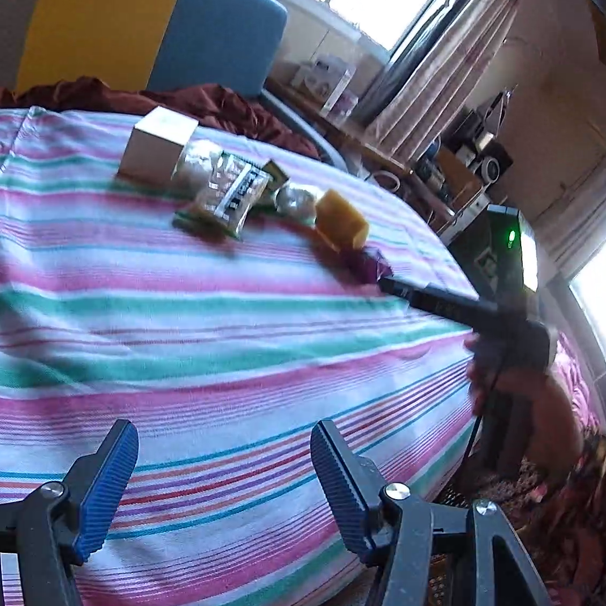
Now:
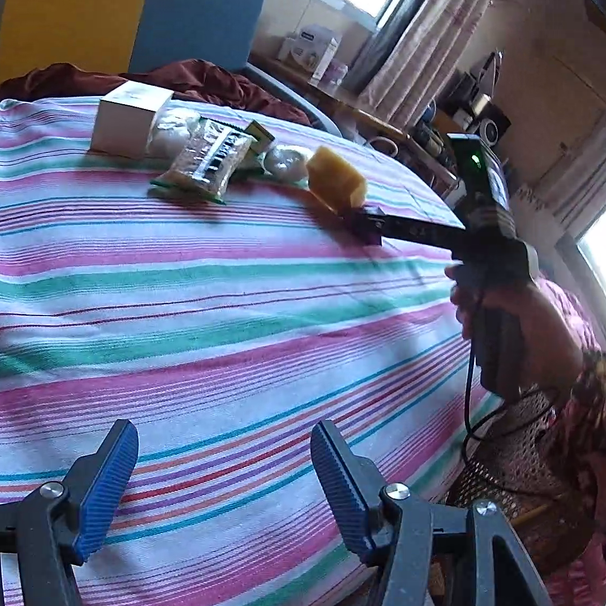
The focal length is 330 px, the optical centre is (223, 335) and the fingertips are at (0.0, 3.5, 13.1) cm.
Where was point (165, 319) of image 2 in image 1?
[188, 344]
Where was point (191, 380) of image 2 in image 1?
[210, 400]
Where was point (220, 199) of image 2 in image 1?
[237, 236]
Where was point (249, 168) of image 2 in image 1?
[263, 205]
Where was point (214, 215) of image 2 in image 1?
[231, 250]
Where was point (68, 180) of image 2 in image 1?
[99, 202]
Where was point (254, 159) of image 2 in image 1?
[269, 197]
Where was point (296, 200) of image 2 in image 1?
[303, 238]
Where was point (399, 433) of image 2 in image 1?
[381, 456]
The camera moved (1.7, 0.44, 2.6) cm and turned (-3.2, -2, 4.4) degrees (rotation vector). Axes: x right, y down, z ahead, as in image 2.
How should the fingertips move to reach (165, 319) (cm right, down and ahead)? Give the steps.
Same point in image 1: (188, 344)
Lens distortion: small
Without the rotation = (188, 344) rotated by (3.2, 2, -4.4) degrees = (200, 328)
Shift in x = 200 - 165 = 35 px
Pixels from centre = 200 - 223 = -23 px
Depth = (focal length × move right - pixels from centre × move ahead) / shift = (330 × 1.7 - (-23) × 2.6) / 35 = (561 - (-59.8)) / 35 = 620.8 / 35 = 17.7 cm
Right of the camera = (x - centre x) × depth / focal length = (165 - 223) × 17.7 / 330 = -3.1 cm
Down from the camera = (y - centre y) × depth / focal length = (319 - 335) × 17.7 / 330 = -0.9 cm
Offset = (right, down, depth) - fingertips = (-3.1, -0.9, 17.7) - (0.0, 3.5, 13.1) = (-3.1, -4.4, 4.6) cm
Between the fingers? no
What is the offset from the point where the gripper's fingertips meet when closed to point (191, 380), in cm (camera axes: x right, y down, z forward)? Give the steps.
Same point in image 1: (210, 400)
Lens distortion: small
Without the rotation = (210, 400) rotated by (3.2, 2, -4.4) degrees = (226, 381)
Shift in x = 226 - 191 = 35 px
Pixels from centre = 226 - 223 = 3 px
Depth = (focal length × move right - pixels from centre × move ahead) / shift = (330 × 1.7 - 3 × 2.6) / 35 = (561 - 7.8) / 35 = 553.2 / 35 = 15.8 cm
Right of the camera = (x - centre x) × depth / focal length = (191 - 223) × 15.8 / 330 = -1.5 cm
Down from the camera = (y - centre y) × depth / focal length = (380 - 335) × 15.8 / 330 = 2.2 cm
Offset = (right, down, depth) - fingertips = (-1.5, 2.2, 15.8) - (0.0, 3.5, 13.1) = (-1.5, -1.3, 2.7) cm
Between the fingers? no
